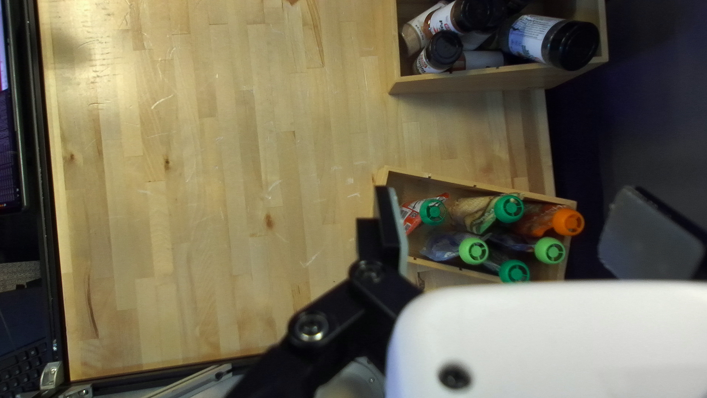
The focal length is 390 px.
Comparing how far the keyboard @ (23, 364) and the bottle @ (556, 42) are from the camera, the farther is the keyboard.
The span of the orange cap from edge to edge is 3.6 cm.
Between the orange cap and the wooden box @ (418, 185), the one lying at greater depth is the wooden box.
The estimated distance from the orange cap @ (568, 220) to the keyboard @ (23, 364) is 76.4 cm.
